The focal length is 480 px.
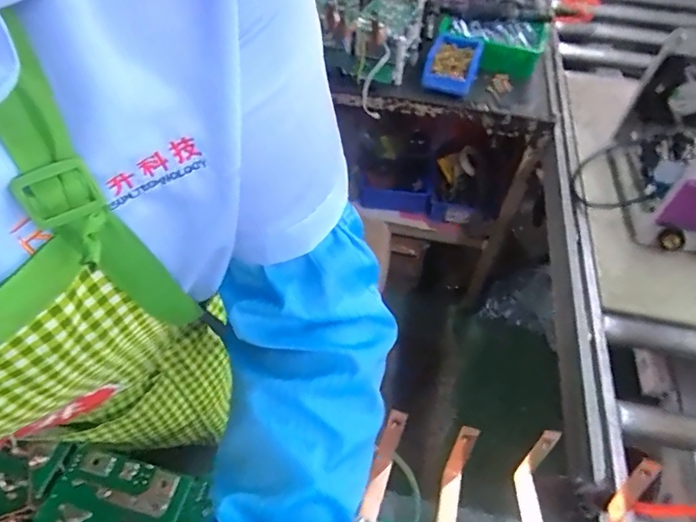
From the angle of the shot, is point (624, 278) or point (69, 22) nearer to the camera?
point (69, 22)

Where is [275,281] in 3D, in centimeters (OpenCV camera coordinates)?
(-4.1, 1.2, 27.4)

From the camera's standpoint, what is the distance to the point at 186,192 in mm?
221

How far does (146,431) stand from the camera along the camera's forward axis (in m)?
0.447

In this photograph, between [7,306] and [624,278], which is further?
[624,278]

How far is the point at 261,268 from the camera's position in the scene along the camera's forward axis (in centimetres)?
28.0

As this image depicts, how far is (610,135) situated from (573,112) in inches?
5.50

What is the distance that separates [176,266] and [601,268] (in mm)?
731

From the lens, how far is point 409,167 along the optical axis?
50.77 inches

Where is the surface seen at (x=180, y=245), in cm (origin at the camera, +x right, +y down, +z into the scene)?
(-8.5, -0.8, 24.2)

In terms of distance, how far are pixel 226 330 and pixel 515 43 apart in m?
1.077

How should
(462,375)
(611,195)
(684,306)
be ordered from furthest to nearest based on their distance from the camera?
1. (462,375)
2. (611,195)
3. (684,306)

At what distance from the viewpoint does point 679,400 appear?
0.850m

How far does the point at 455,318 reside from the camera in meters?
1.500

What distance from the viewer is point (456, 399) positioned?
4.567 feet

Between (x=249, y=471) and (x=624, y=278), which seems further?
(x=624, y=278)

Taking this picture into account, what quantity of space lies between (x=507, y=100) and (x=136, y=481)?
99.8cm

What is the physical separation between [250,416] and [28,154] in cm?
17.6

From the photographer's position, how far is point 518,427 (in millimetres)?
1308

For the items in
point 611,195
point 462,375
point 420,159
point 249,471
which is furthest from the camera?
point 462,375

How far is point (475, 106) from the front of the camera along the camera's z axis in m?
1.044

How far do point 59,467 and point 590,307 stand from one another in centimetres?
70.8

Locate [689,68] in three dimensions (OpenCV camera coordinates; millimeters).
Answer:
(590, -333, 823)
